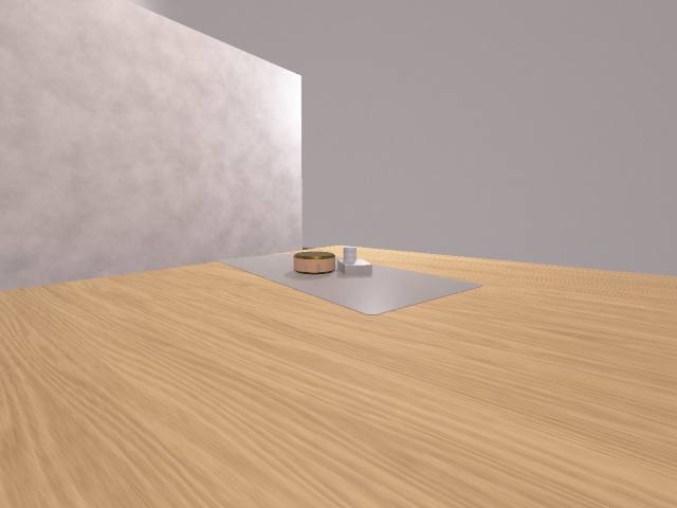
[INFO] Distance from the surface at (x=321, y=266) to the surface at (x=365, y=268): 3.4 inches
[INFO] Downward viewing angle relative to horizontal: 8°
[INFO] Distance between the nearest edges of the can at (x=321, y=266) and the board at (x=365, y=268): 0.3 inches
